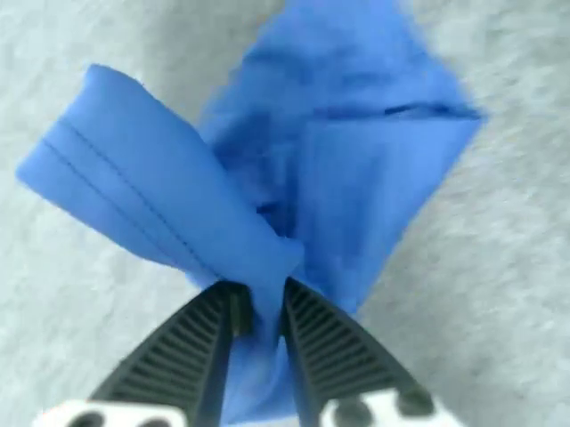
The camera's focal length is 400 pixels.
Of the spot at <190, 254> and the spot at <180, 334>, the lower depth value goes to the spot at <180, 334>.
Out of the spot at <36, 362> and the spot at <179, 149>, closest to the camera is the spot at <179, 149>.
The distance from the camera to the spot at <372, 367> comes out to 0.09 meters.
A string stretched from the spot at <36, 362> to the spot at <179, 149> would measure 0.24 meters.
The camera sees the spot at <245, 83> at a depth of 0.20 meters.
The depth of the spot at <172, 227> is 0.12 meters.
